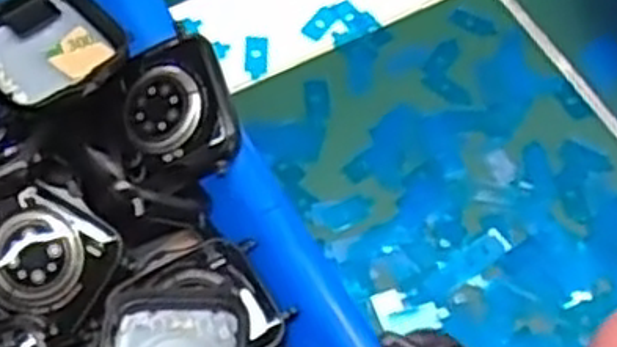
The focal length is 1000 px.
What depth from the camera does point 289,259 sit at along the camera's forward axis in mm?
272

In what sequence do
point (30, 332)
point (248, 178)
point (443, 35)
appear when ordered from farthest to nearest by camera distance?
point (443, 35) → point (248, 178) → point (30, 332)

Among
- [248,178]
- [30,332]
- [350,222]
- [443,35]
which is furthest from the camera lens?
[443,35]

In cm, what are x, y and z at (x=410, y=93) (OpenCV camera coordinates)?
(3.3, -2.6, 33.3)

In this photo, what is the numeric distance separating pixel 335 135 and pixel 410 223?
0.04 metres

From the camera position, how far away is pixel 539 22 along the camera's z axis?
355 mm

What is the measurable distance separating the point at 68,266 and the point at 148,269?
21mm

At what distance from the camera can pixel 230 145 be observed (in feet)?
0.92

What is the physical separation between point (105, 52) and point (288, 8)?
7.7cm

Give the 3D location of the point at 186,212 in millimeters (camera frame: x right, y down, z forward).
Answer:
(-34, 11, 277)

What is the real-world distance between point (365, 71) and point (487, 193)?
0.187 feet

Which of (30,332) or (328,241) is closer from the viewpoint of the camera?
(30,332)

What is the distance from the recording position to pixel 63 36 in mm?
293

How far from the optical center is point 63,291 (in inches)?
10.29

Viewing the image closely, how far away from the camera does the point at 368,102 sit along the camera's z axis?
330 mm

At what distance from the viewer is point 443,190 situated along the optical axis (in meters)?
0.32

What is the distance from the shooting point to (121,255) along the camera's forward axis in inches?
10.57

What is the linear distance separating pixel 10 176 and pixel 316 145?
0.10m

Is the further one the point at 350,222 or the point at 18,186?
the point at 350,222

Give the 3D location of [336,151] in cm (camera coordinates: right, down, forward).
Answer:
(0.9, -0.7, 32.0)

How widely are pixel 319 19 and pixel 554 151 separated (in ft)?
0.29

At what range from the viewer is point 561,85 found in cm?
33.9
